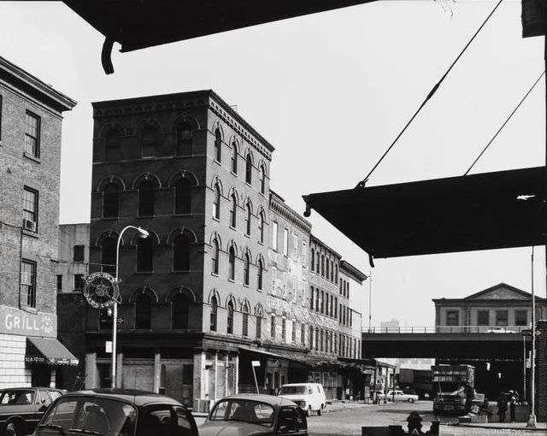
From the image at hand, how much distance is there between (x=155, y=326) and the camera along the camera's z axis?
145 ft

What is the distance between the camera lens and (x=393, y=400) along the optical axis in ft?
250

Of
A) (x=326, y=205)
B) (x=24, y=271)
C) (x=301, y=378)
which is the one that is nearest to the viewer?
(x=326, y=205)

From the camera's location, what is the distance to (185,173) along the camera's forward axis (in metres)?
44.5

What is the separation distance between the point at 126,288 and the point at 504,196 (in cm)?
3980

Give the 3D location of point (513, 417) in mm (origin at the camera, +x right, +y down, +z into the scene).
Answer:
(13283, 11057, 43719)

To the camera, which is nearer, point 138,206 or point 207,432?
point 207,432

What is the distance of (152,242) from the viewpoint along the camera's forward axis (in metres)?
45.1

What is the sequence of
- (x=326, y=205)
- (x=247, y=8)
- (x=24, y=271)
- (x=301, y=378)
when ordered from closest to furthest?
1. (x=247, y=8)
2. (x=326, y=205)
3. (x=24, y=271)
4. (x=301, y=378)

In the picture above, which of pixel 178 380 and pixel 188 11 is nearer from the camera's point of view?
pixel 188 11

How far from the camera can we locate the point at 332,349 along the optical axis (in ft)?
238

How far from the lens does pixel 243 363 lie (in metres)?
49.1

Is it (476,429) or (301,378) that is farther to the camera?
(301,378)

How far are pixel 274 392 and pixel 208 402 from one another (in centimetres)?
848

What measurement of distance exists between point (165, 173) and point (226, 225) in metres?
4.71

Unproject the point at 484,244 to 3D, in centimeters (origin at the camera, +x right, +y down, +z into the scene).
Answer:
(262, 34, 983)

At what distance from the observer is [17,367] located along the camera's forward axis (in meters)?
31.8

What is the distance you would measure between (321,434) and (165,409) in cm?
1873

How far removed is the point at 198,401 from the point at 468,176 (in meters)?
37.3

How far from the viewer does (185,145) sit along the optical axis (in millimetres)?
44938

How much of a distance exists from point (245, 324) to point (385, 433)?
38.0 meters

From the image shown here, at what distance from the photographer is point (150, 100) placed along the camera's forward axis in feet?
149

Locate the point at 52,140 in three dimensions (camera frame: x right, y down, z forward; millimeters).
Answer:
(-9791, -3428, 34969)
